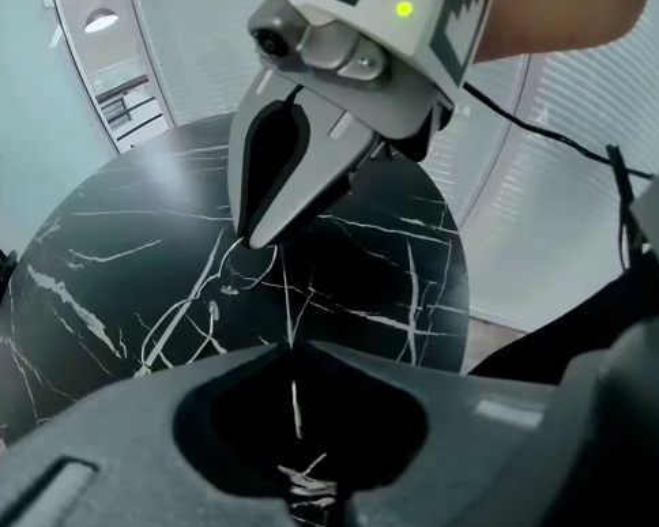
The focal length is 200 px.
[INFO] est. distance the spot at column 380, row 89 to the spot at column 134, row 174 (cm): 45.3
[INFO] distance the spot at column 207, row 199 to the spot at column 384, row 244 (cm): 21.0
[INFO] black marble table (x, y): column 104, row 255
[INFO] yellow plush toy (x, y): no yellow plush toy in view
